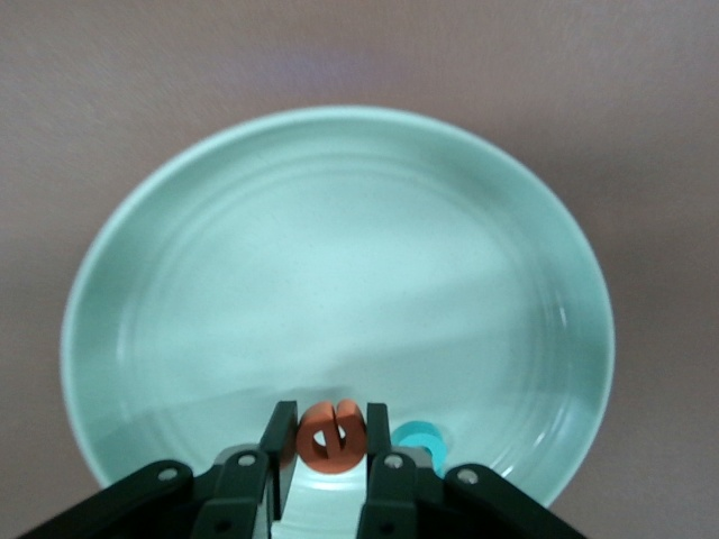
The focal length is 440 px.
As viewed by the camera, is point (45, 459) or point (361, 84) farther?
point (45, 459)

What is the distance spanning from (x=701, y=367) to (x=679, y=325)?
26 mm

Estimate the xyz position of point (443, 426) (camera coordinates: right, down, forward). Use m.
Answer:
(0.036, 0.069, 0.192)

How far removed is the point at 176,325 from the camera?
0.17 m

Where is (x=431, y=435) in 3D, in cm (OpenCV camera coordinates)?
(3.0, 7.1, 18.9)

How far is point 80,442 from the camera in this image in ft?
0.52

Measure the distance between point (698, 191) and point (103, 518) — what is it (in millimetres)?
222

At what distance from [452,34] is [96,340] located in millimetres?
166

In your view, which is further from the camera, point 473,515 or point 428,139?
point 428,139

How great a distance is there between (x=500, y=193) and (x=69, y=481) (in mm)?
221

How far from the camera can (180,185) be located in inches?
5.45

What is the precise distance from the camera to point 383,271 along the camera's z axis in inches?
6.66

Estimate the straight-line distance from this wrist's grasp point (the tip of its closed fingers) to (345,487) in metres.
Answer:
0.05

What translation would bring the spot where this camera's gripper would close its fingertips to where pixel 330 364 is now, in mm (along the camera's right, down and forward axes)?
(-2, -21, 16)

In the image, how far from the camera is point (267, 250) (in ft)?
0.54

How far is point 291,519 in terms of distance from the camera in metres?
0.20

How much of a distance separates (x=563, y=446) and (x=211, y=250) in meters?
0.16

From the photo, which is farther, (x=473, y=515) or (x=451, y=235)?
(x=451, y=235)

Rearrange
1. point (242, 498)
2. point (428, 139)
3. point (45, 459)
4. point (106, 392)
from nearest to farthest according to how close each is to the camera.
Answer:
point (242, 498) → point (428, 139) → point (106, 392) → point (45, 459)

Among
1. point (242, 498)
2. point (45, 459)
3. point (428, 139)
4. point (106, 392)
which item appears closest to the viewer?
point (242, 498)

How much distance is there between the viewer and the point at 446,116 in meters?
0.16

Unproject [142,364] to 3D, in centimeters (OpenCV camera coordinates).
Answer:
(-8.5, 3.6, 16.7)

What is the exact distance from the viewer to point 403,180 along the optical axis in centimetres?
15.5

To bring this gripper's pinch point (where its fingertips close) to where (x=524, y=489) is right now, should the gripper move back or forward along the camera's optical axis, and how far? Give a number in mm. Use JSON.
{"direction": "forward", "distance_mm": 21}

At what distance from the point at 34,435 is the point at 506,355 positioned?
20.5cm

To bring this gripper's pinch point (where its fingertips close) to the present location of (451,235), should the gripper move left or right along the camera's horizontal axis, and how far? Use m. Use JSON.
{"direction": "right", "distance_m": 0.045}

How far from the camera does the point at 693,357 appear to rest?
0.630 feet
